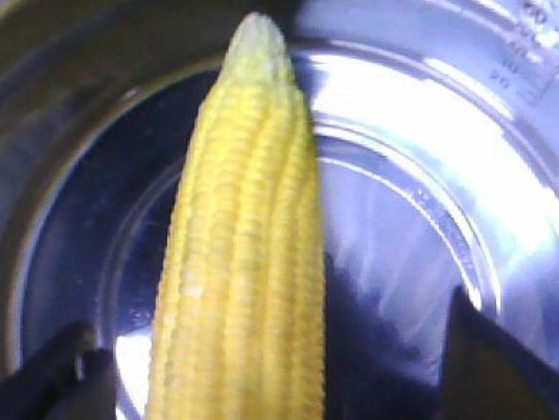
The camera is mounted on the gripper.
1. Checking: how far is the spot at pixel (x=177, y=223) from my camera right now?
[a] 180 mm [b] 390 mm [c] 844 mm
a
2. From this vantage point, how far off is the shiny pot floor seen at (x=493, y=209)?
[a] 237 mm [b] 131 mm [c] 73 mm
a
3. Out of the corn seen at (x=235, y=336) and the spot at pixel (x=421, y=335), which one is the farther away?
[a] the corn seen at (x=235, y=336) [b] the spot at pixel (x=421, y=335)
b
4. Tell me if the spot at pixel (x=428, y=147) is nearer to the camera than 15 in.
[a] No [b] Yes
b
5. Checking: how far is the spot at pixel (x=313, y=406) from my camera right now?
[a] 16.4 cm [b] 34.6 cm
a
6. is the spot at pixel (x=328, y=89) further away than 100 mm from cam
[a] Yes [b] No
a
